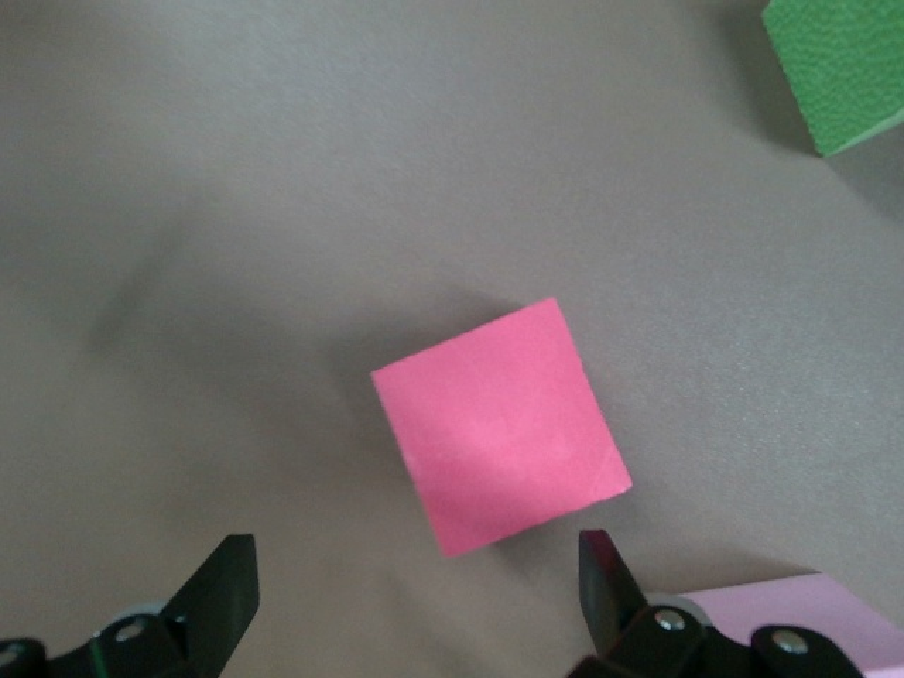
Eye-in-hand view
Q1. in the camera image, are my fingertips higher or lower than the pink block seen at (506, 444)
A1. Lower.

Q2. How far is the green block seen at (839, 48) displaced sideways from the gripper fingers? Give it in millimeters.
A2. 134 mm to the right.

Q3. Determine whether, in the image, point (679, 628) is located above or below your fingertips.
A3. Below.

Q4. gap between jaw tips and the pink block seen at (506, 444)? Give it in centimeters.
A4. About 4.2 cm.

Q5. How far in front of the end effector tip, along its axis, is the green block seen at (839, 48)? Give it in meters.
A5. About 0.026 m.

